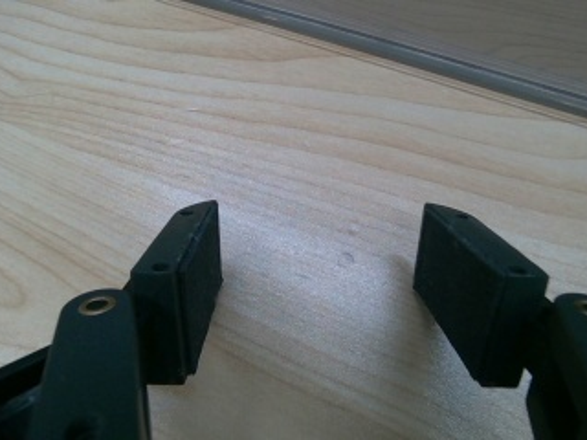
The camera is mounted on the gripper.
Input: What distance is the brown rounded-square flat tray near (x=466, y=35) from the camera at?
Output: 164 millimeters
Input: how far apart the light wooden table near (x=175, y=110) and the brown rounded-square flat tray near (x=466, y=35)
Output: 121 millimeters
Input: How far is pixel (x=516, y=409) from pixel (x=215, y=351)?
Output: 74 millimeters
